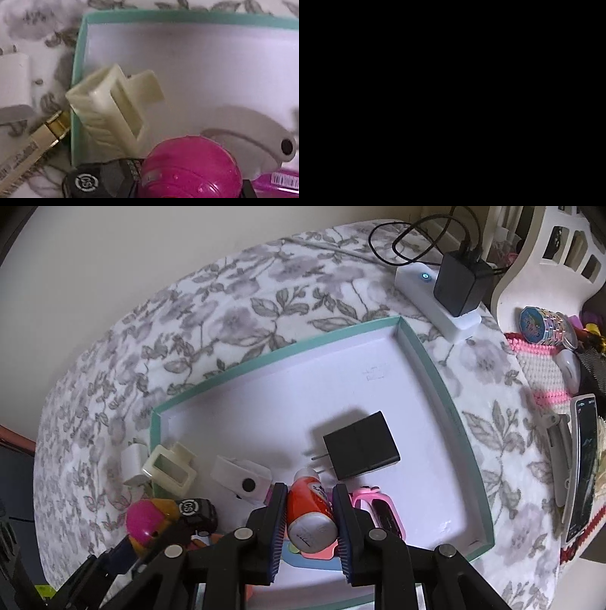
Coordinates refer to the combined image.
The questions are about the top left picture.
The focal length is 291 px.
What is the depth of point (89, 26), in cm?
20.5
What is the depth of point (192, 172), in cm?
9.7
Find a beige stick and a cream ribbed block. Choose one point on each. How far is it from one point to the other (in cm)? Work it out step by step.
Beige stick: pixel (25, 158), depth ≈ 16.2 cm
Cream ribbed block: pixel (114, 111), depth ≈ 16.1 cm
Difference in the image plane ≈ 6.7 cm
Depth difference = 16.2 − 16.1 = 0.1 cm
Total distance = √(difference in the image plane² + depth difference²) = √(6.7² + 0.1²) = 6.7 cm
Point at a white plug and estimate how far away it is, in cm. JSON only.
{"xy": [6, 90], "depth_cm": 16.8}
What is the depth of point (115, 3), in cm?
24.0
